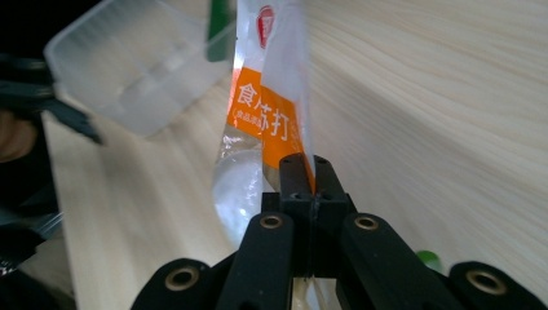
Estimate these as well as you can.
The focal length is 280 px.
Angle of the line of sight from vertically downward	37°
